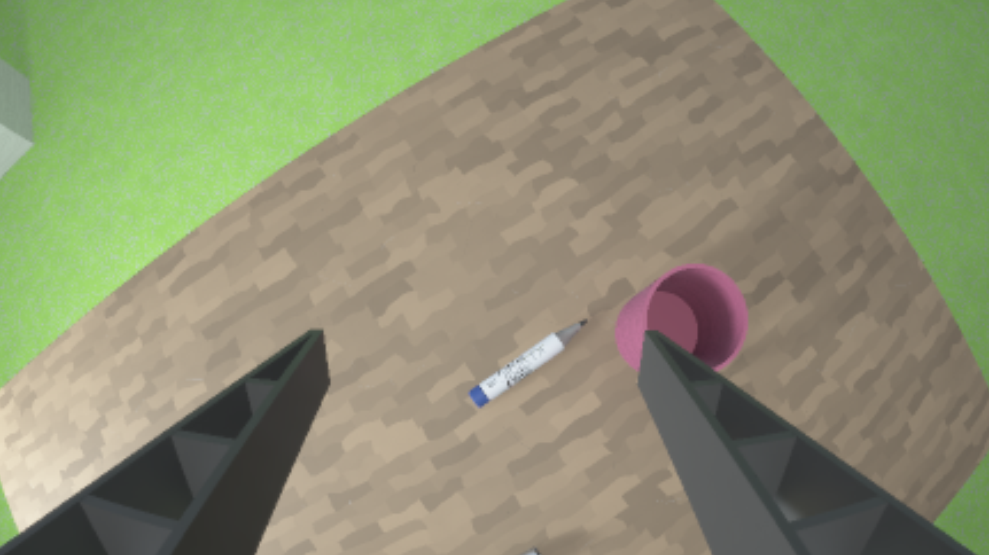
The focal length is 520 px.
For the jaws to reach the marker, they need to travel 32 mm right, 143 mm down and 248 mm forward.
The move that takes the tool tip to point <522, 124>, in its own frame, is 36 mm right, 40 mm up and 374 mm forward.
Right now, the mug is 339 mm from the gripper tips.
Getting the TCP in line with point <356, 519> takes 112 mm left and 280 mm down.
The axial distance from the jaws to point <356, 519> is 200 mm.
